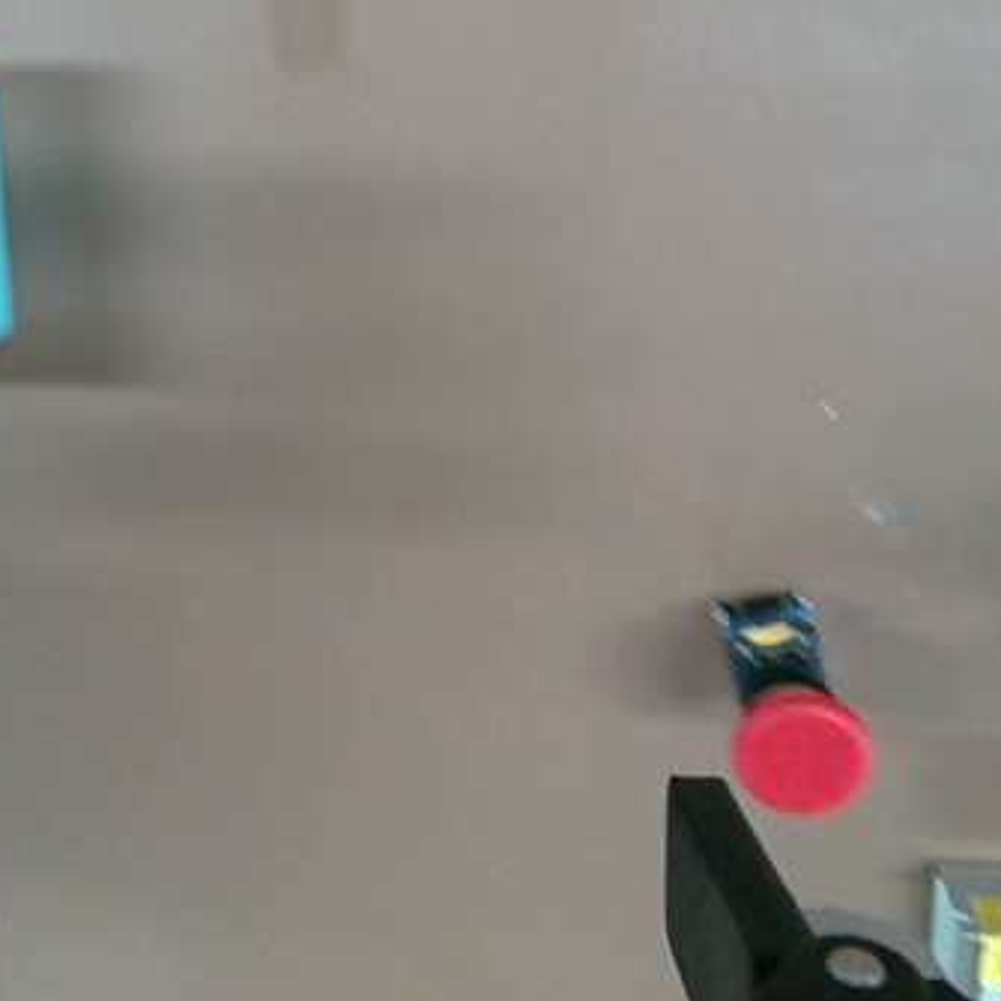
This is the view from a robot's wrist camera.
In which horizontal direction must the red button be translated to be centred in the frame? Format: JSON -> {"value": "left"}
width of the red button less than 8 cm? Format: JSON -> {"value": true}
